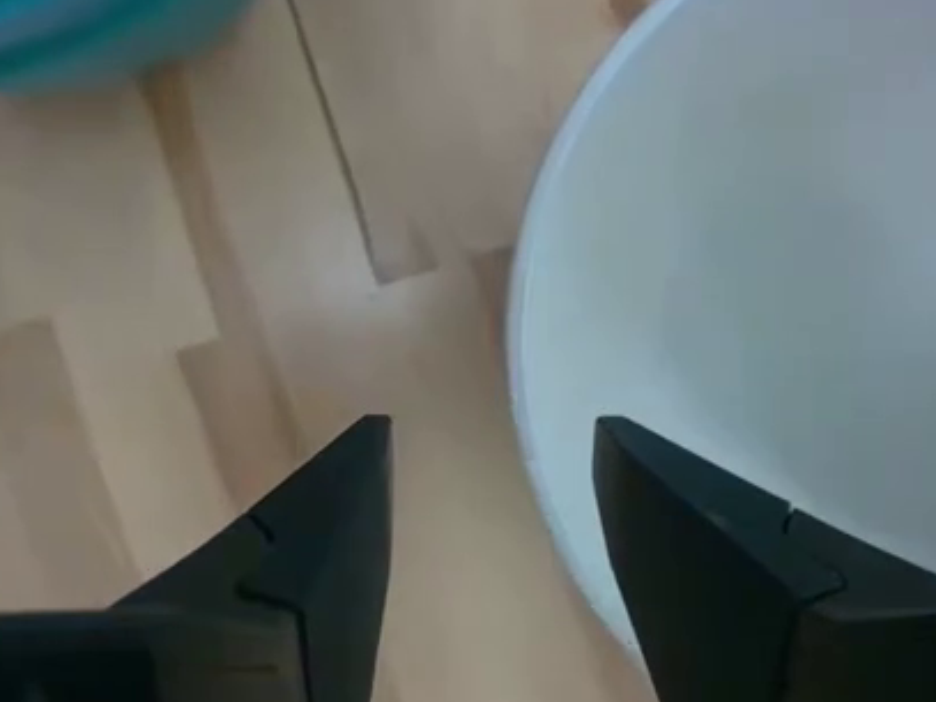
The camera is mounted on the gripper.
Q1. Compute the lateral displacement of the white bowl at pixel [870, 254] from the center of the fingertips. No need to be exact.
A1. Right: 9 centimeters

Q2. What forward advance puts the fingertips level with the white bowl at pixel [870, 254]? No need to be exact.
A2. 8 centimeters

